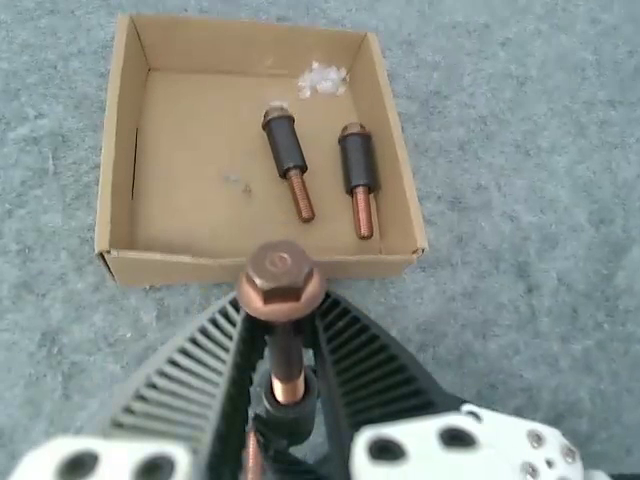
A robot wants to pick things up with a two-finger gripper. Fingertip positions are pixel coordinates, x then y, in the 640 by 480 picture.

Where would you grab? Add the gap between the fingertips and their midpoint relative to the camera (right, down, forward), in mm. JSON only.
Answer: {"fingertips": [[256, 173], [320, 163]], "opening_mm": 40, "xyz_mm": [-18, -44, 271]}

